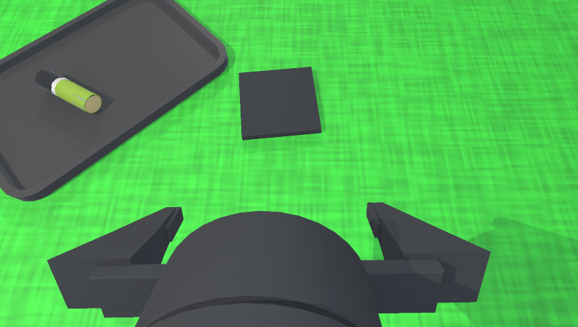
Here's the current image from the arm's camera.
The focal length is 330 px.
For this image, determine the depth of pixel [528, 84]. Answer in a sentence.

It's 36.2 cm away.

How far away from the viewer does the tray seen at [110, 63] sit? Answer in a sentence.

Its depth is about 37.5 cm.

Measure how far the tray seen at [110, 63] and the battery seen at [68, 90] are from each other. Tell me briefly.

About 6.2 cm apart.

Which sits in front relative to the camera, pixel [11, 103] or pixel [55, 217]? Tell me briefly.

Pixel [55, 217].

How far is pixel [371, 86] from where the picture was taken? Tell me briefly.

About 36.2 cm.

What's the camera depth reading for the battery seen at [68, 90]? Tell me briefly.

33.4 cm from the camera.

